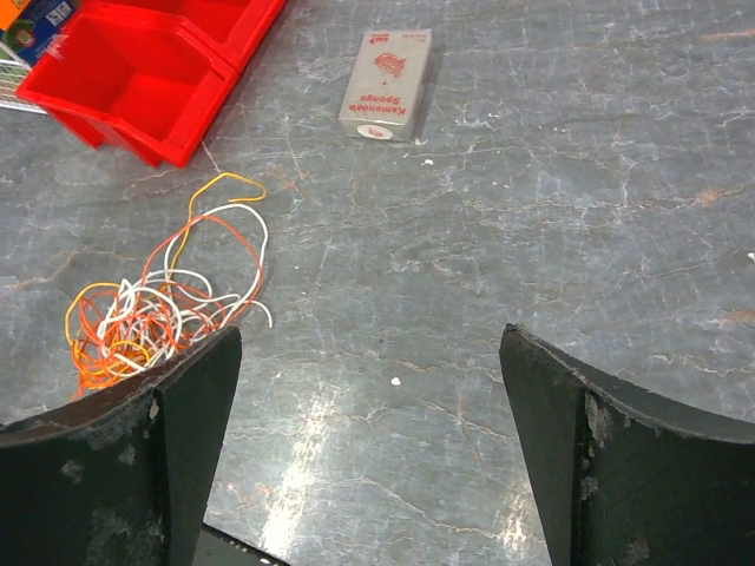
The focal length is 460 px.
At which pixel can you see any red bins, and how far away, in inches?
(153, 83), 20.9 in
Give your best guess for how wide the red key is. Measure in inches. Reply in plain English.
This photo doesn't show any red key.
Give the pixel coordinates of a sponge box.
(386, 85)
